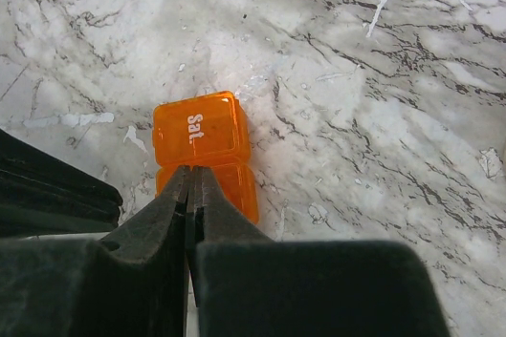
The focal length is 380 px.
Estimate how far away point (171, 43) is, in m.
0.204
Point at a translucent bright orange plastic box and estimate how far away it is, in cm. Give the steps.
Location: (199, 132)
Edge pixels: (162, 166), (250, 156)
Size in pixels = √((250 - 162)² + (166 - 156)²) = 89 px
Real size ≈ 3.8 cm
Distance = focal length · real size / size in pixels = 380 · 3.8 / 89 = 16.2 cm
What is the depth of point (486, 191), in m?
0.140
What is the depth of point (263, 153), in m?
0.172
